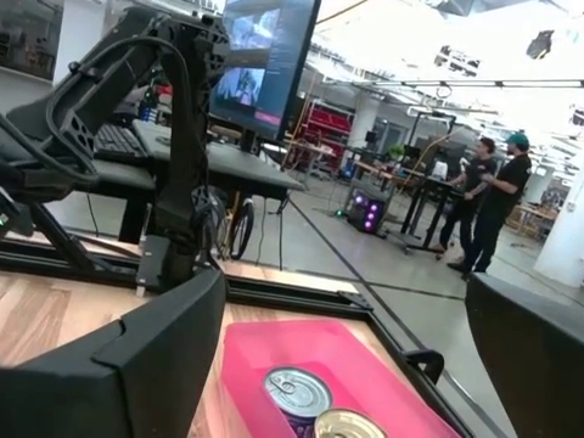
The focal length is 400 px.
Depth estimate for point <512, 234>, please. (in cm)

581.4 centimeters

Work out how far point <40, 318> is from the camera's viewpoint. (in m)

0.504 meters

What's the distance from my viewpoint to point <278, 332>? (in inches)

21.1 inches

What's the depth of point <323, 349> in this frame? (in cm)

58.4 centimeters

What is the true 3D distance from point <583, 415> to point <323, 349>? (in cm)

54.3 centimeters

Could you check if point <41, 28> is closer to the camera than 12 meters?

yes

